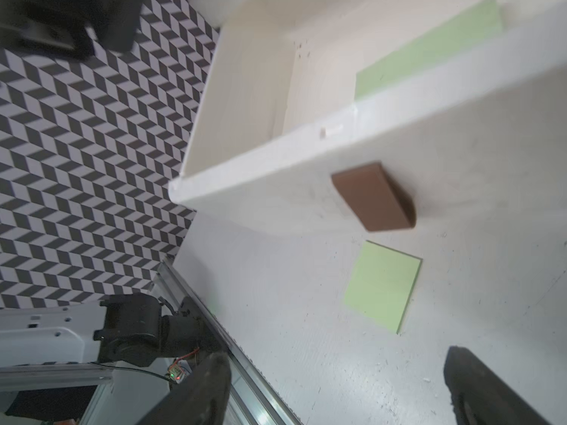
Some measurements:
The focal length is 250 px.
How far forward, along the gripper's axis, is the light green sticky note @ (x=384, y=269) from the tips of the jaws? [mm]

167 mm.

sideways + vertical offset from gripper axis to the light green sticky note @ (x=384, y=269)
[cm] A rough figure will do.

Right 7 cm; down 9 cm.

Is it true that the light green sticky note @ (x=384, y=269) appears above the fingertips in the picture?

Yes.

